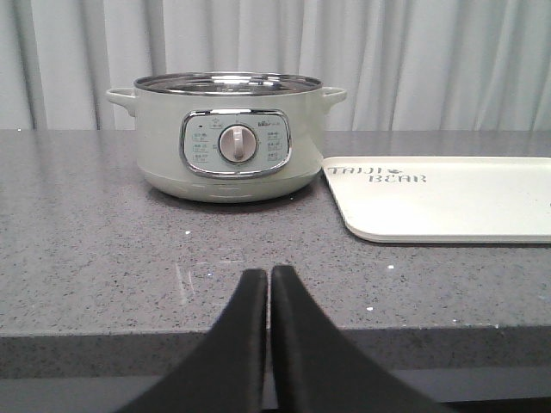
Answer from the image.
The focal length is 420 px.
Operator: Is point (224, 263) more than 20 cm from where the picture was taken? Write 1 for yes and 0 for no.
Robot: 1
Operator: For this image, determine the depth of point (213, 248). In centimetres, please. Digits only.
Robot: 41.3
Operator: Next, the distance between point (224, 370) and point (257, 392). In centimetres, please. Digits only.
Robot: 0.8
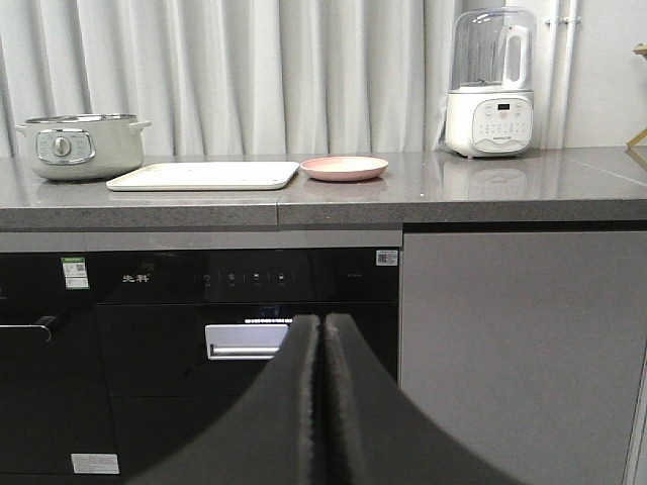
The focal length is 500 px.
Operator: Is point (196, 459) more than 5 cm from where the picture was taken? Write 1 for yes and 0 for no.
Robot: 1
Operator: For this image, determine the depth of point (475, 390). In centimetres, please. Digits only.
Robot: 100.6
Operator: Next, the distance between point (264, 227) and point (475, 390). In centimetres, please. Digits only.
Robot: 53.2
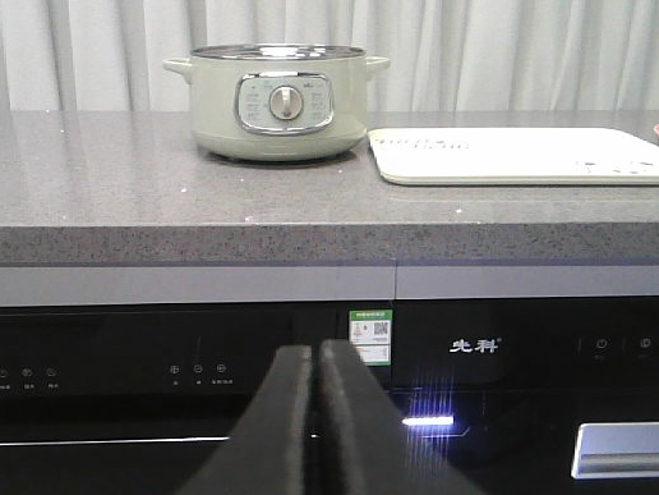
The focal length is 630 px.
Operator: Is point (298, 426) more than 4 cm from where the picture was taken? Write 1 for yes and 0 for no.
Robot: 1
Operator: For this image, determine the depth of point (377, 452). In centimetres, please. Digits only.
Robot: 8.1
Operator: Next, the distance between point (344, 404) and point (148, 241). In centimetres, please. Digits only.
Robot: 54.3
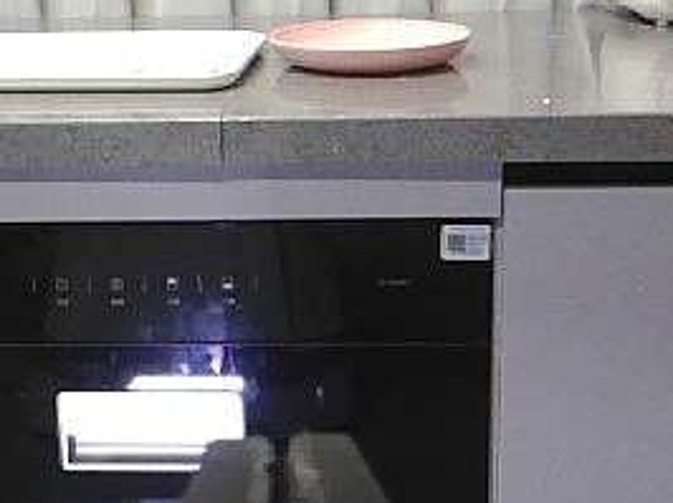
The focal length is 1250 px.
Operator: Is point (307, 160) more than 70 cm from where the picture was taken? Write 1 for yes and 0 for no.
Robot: 1
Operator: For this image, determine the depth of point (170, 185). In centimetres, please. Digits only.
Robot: 103.4
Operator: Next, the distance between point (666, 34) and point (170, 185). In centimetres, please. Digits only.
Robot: 63.2
